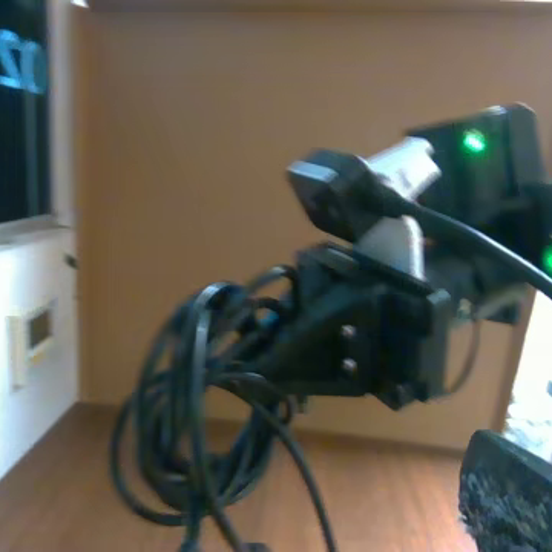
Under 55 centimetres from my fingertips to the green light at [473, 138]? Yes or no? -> Yes.
